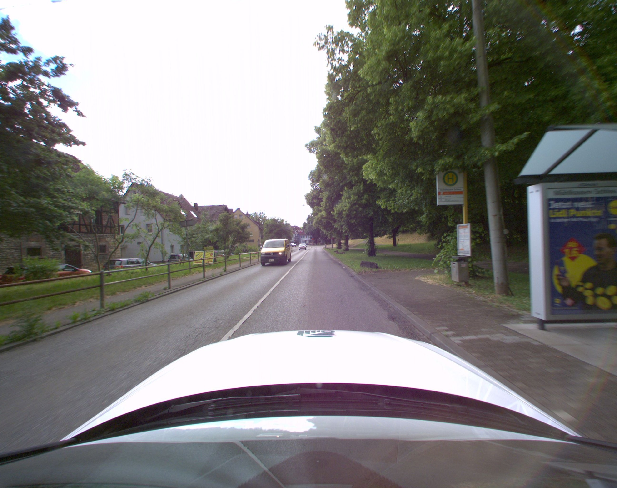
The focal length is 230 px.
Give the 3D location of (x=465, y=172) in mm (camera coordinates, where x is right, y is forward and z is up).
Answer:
(4333, 6569, 1959)

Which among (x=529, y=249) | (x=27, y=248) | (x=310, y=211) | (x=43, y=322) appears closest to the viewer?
(x=529, y=249)

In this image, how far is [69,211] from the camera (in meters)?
7.85

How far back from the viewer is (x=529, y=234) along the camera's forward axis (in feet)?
11.8

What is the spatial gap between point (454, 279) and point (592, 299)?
324 centimetres

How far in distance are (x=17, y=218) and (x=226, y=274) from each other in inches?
287

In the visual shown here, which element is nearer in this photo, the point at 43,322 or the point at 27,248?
the point at 43,322

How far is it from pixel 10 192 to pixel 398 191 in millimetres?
12246

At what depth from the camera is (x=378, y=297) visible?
645cm

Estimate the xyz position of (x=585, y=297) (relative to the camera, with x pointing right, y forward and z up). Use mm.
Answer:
(4100, 3466, -816)

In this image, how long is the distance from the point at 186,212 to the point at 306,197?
71.9 feet

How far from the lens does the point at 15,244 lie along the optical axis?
15.1m

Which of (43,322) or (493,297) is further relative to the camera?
(493,297)

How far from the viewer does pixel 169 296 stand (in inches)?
284

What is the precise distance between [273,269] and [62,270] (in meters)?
10.2

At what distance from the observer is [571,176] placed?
3.45 meters

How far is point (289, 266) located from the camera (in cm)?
1563

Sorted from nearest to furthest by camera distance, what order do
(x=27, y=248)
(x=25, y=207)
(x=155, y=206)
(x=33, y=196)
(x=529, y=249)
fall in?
1. (x=529, y=249)
2. (x=25, y=207)
3. (x=33, y=196)
4. (x=155, y=206)
5. (x=27, y=248)

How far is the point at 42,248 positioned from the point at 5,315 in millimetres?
17173

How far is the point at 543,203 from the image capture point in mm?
3459

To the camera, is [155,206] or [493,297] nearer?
[493,297]

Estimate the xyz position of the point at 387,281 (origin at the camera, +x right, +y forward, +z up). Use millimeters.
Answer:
(2706, 8382, -1391)

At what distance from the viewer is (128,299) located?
20.2 ft
